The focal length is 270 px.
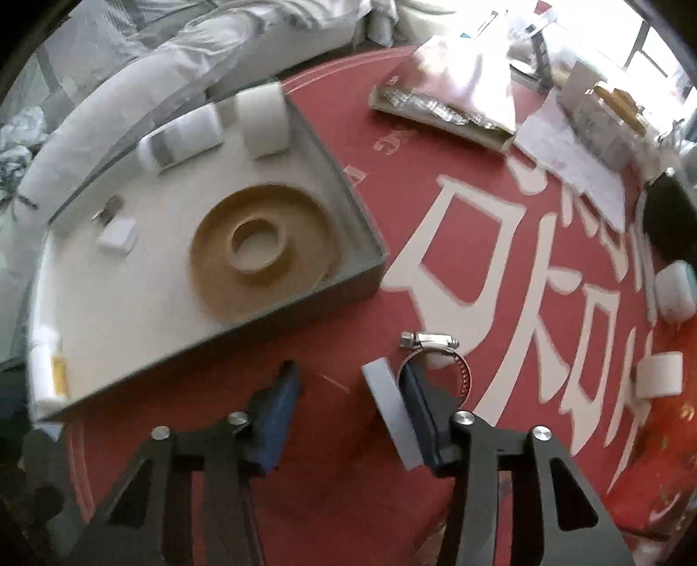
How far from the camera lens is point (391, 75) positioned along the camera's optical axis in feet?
0.619

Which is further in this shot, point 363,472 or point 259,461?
point 363,472

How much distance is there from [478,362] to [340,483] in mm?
94

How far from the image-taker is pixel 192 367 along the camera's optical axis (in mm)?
118

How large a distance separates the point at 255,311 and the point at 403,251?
0.281 ft

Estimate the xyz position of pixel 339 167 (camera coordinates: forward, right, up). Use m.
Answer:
(0.127, -0.006, 0.067)

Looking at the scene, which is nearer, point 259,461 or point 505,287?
point 259,461

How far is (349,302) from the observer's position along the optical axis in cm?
13.3

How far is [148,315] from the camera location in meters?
0.132

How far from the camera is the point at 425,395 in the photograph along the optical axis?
0.090 meters

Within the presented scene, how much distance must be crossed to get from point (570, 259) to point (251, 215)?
21.8cm

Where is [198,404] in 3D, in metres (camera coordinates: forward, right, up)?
(0.119, -0.082, -0.057)

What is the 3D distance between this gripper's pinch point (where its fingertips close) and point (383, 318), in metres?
0.031

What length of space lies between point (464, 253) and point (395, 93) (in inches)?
5.91

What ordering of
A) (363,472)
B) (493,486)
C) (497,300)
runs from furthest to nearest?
(497,300), (363,472), (493,486)

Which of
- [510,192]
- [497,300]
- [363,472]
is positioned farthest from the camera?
[510,192]

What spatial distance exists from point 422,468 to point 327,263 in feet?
0.369

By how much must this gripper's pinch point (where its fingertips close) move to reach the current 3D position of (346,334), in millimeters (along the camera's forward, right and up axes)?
(4, -4, 18)

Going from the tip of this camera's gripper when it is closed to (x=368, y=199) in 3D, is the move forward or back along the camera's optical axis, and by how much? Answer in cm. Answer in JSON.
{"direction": "forward", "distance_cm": 3.1}

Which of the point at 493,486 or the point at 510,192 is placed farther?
the point at 510,192

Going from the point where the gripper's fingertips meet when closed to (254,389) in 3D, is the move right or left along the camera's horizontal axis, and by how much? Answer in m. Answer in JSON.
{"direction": "left", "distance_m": 0.049}

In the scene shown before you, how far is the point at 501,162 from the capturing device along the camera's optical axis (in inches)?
7.03

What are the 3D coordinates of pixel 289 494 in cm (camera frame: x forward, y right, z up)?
(10.5, -3.1, -9.8)

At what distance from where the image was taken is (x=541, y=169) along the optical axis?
0.180m

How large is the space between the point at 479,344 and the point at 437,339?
2.8 cm

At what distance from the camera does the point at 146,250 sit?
0.147 meters

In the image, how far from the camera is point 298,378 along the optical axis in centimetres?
11.7
